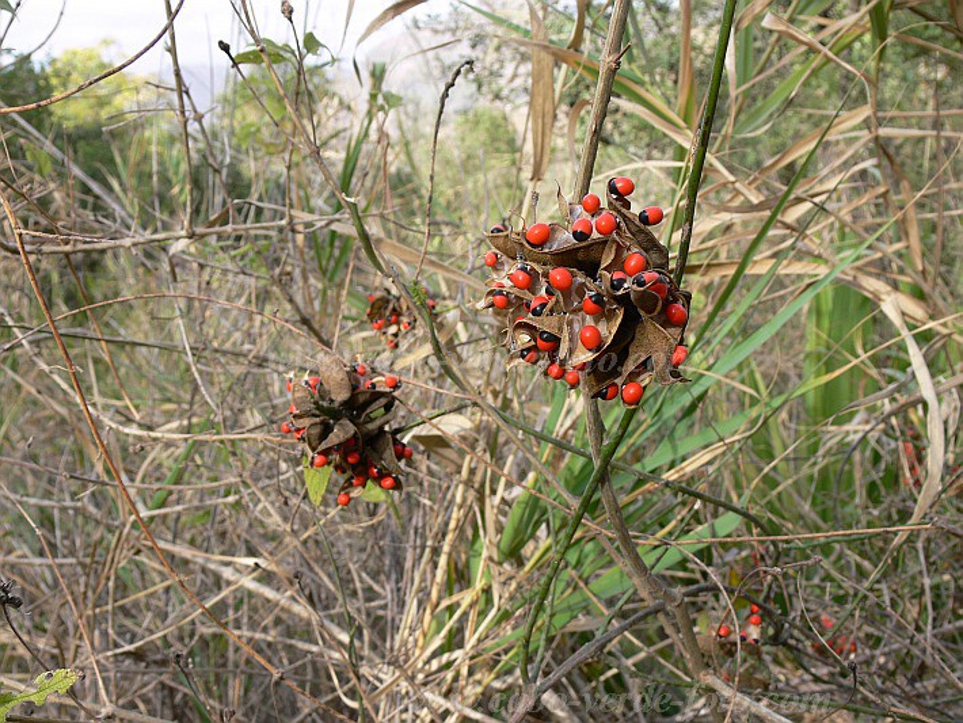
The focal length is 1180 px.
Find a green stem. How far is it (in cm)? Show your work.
Pixel: (571, 535)
Opposite edges: (522, 678), (625, 410)
Size in the image = √((625 − 522)² + (678 − 410)²) = 287 px
Real size ≈ 7.7 cm
Depth = focal length × real size ÷ size in the image = 1180 × 7.7 ÷ 287 = 31.7 cm
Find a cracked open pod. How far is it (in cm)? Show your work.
Pixel: (589, 297)
Opposite edges: (497, 227), (684, 379)
Size in the image = √((684 − 497)² + (379 − 227)²) = 241 px
Real size ≈ 6.1 cm
Depth = focal length × real size ÷ size in the image = 1180 × 6.1 ÷ 241 = 29.9 cm
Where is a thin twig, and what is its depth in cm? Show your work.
Pixel: (433, 160)
Opposite edges: (414, 280), (463, 63)
Size in the image = √((463 − 414)² + (280 − 63)²) = 222 px
Real size ≈ 7.6 cm
Depth = focal length × real size ÷ size in the image = 1180 × 7.6 ÷ 222 = 40.4 cm
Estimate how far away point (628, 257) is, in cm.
29.1
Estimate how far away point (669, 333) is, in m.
0.291
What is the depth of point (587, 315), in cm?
29.8
